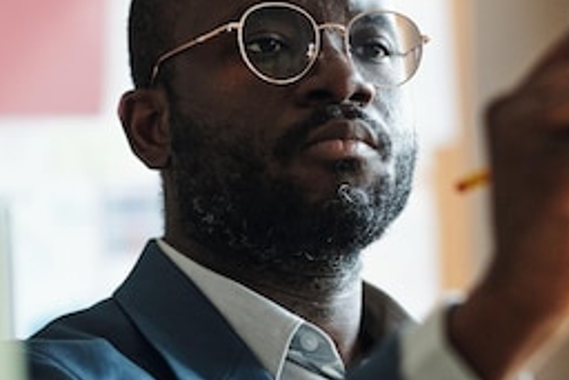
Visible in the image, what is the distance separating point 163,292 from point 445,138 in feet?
7.85

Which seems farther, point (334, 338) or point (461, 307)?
point (334, 338)

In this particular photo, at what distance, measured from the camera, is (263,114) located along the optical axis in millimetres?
1132

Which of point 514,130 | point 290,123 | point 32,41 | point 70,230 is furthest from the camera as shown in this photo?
point 70,230

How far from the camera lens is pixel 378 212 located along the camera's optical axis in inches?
45.2

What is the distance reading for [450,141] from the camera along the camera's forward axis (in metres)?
3.52

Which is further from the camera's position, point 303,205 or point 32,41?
point 303,205

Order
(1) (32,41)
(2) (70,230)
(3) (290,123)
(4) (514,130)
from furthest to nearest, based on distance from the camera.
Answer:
(2) (70,230), (3) (290,123), (1) (32,41), (4) (514,130)

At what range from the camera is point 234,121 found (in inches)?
45.4

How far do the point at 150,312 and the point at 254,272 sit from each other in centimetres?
9

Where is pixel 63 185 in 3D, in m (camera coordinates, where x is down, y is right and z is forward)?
(-0.01, -0.36, 2.92)

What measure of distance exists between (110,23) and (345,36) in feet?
5.87

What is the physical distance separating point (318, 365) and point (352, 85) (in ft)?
0.70

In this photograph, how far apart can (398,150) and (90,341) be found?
24 centimetres

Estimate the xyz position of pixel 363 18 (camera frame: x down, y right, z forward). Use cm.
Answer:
(-11, 5, 117)

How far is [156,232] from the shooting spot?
3034 mm

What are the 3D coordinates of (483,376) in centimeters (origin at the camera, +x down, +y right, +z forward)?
(7, 8, 67)

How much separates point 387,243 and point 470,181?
2433mm

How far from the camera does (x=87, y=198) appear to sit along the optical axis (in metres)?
2.95

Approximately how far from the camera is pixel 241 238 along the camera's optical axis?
1.18 metres

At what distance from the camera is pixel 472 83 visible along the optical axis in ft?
11.9

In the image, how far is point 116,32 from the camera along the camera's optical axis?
2968mm
